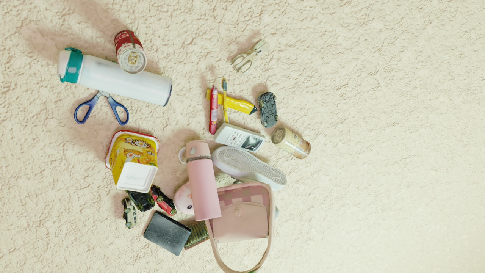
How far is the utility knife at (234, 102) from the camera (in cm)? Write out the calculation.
Opposite edges: (206, 93), (256, 110)
Real size parallel to the image plane ≈ 13.7 cm
Size in the image = √((256 − 206)² + (110 − 93)²) = 53 px
Focal length ≈ 350 px
Distance from the camera = focal length × real size ÷ size in the image = 350 × 13.7 ÷ 53 = 90.5 cm
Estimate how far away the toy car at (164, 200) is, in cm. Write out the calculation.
Opposite edges: (150, 188), (176, 213)
Real size parallel to the image plane ≈ 9.8 cm
Size in the image = √((176 − 150)² + (213 − 188)²) = 36 px
Distance from the camera = focal length × real size ÷ size in the image = 350 × 9.8 ÷ 36 = 95.3 cm
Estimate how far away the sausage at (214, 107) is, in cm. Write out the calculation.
Opposite edges: (214, 85), (213, 135)
Real size parallel to the image plane ≈ 12.5 cm
Size in the image = √((214 − 213)² + (135 − 85)²) = 50 px
Distance from the camera = focal length × real size ÷ size in the image = 350 × 12.5 ÷ 50 = 87.5 cm
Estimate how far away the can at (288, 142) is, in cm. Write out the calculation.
Opposite edges: (273, 131), (309, 153)
Real size parallel to the image plane ≈ 12.1 cm
Size in the image = √((309 − 273)² + (153 − 131)²) = 42 px
Distance from the camera = focal length × real size ÷ size in the image = 350 × 12.1 ÷ 42 = 100.8 cm
